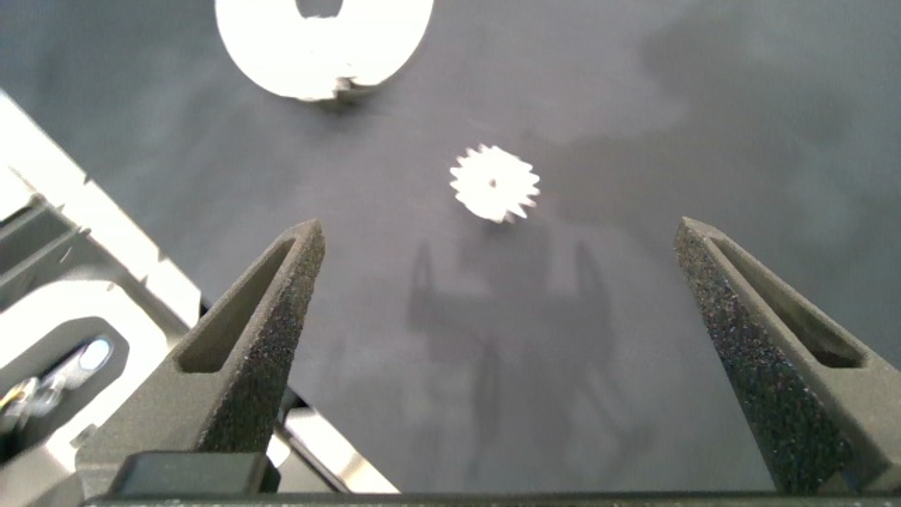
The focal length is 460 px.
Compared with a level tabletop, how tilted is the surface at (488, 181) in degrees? 4
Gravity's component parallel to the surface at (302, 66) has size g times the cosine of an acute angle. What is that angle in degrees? 87
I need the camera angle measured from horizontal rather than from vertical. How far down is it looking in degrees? 80
